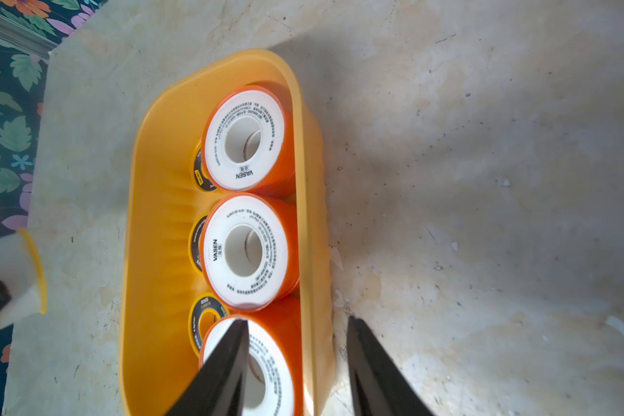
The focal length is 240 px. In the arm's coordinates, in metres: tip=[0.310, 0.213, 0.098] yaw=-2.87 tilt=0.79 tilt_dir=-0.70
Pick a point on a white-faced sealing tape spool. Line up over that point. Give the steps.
White-faced sealing tape spool: at (249, 244)
Going straight down, the gripper lands at: (318, 314)
Error right in the image ≈ -0.055 m
Error up in the image ≈ 0.031 m
Image right, in the arm's axes = (cos(yaw), sin(yaw)) = (cos(-2.87), sin(-2.87)) = (-0.963, -0.268)
Image up, in the arm's axes = (-sin(yaw), cos(yaw)) = (0.268, -0.963)
Move = error right × image right + error up × image up = -0.055 × (-0.963, -0.268) + 0.031 × (0.268, -0.963) = (0.061, -0.015) m
Goal = tip + move = (0.310, 0.213) + (0.061, -0.015) = (0.371, 0.198) m
Distance to move = √(0.061² + (-0.015)²) = 0.063 m
Lined up to begin with (within 0.02 m)? 0.063 ≥ 0.02, so no
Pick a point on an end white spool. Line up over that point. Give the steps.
End white spool: at (245, 137)
Going straight down, the gripper lands at: (318, 314)
Error right in the image ≈ -0.062 m
Error up in the image ≈ 0.105 m
Image right, in the arm's axes = (cos(yaw), sin(yaw)) = (cos(-2.87), sin(-2.87)) = (-0.963, -0.268)
Image up, in the arm's axes = (-sin(yaw), cos(yaw)) = (0.268, -0.963)
Move = error right × image right + error up × image up = -0.062 × (-0.963, -0.268) + 0.105 × (0.268, -0.963) = (0.088, -0.084) m
Goal = tip + move = (0.310, 0.213) + (0.088, -0.084) = (0.398, 0.129) m
Distance to move = √(0.088² + (-0.084)²) = 0.122 m
Lined up to begin with (within 0.02 m)? 0.122 ≥ 0.02, so no
